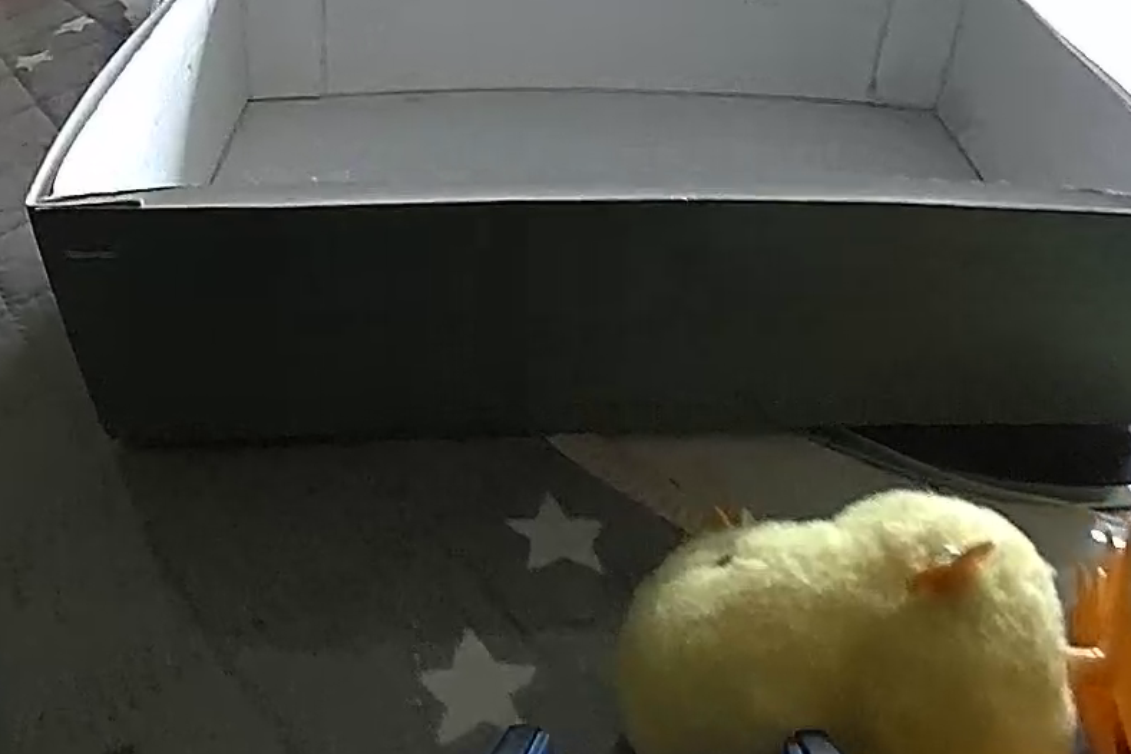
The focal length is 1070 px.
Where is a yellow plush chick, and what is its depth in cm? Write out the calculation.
Pixel: (898, 622)
Edge pixels: (621, 639), (1065, 658)
Size in the image = sqrt((1065 - 621)^2 + (658 - 639)^2) = 444 px
True size: about 7.3 cm
Distance = focal length * true size / size in the image = 1070 * 7.3 / 444 = 17.6 cm
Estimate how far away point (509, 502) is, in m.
0.237
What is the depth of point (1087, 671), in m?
0.170
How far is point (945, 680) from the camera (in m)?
0.157
